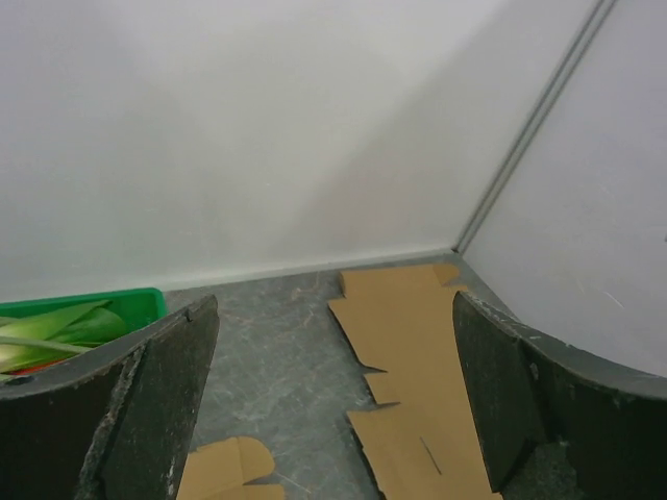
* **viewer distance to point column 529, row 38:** 76.3 centimetres
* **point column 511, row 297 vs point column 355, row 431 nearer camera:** point column 355, row 431
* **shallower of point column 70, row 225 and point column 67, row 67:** point column 67, row 67
